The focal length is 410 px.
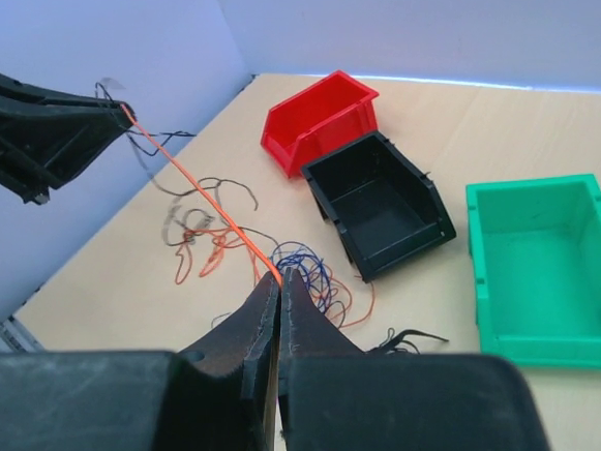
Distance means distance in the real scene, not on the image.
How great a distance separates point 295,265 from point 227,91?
58.7cm

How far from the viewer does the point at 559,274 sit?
1.393 ft

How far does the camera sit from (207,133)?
2.793ft

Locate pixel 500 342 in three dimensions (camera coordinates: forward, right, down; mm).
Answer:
(359, 176, 104)

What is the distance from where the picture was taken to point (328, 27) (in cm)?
77.7

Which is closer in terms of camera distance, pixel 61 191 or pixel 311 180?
pixel 311 180

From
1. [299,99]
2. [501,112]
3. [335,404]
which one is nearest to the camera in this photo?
[335,404]

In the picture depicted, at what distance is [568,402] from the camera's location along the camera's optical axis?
0.350 m

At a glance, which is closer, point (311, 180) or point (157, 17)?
point (311, 180)

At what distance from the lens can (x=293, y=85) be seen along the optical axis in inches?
34.35

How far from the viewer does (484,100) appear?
64.6 cm

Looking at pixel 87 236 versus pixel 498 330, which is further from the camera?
pixel 87 236

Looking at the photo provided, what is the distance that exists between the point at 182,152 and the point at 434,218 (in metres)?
0.552

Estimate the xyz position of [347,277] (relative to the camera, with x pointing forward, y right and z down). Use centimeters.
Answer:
(50.9, 5.8, 6.5)

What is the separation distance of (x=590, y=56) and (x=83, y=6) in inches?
31.16

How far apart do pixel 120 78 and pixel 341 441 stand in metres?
0.861

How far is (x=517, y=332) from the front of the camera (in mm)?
401

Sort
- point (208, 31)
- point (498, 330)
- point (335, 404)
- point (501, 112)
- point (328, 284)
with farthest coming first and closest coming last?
point (208, 31)
point (501, 112)
point (328, 284)
point (498, 330)
point (335, 404)

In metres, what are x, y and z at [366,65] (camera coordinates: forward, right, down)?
(0.792, 0.128, -0.310)

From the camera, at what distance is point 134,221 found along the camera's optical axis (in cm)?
72.9

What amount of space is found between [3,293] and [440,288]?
710 mm

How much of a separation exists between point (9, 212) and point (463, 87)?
0.787 metres

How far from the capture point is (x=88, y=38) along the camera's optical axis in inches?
27.63
